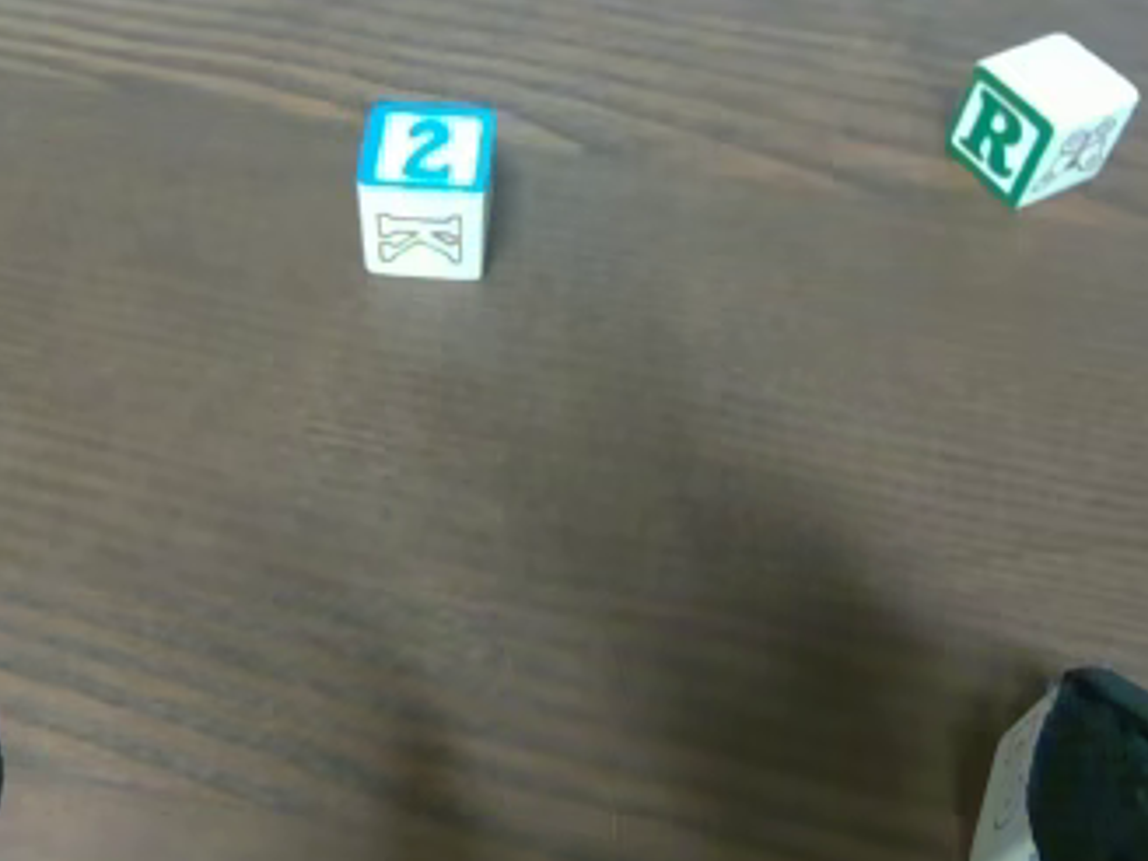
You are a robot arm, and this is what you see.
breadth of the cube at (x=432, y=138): 1.1 in
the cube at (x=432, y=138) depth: 10.4 in
